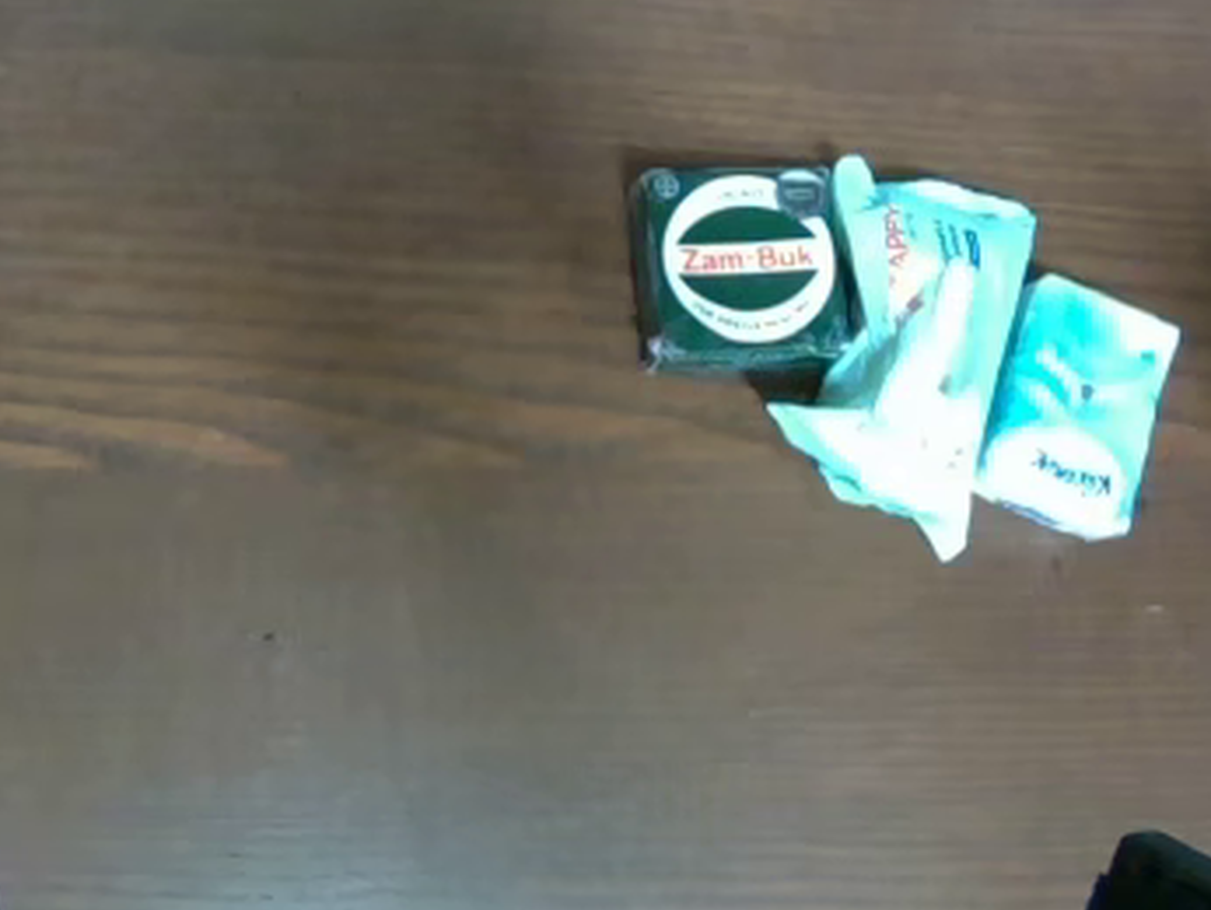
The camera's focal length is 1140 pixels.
need width of the dark green Zam-Buk tin at (x=747, y=288)
6.5 cm.

What would the packet at (x=1090, y=362) measure tip to tip?
7.8 cm.

If you stretched a string from the dark green Zam-Buk tin at (x=747, y=288) straight to the packet at (x=1090, y=362), how long would it be?
11.3 cm.

